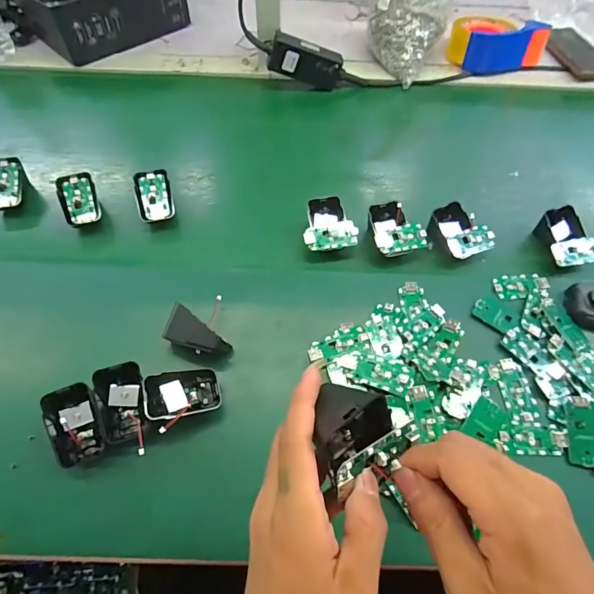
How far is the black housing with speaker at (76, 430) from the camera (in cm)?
38.4
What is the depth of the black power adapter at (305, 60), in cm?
66.5
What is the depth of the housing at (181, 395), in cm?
40.1
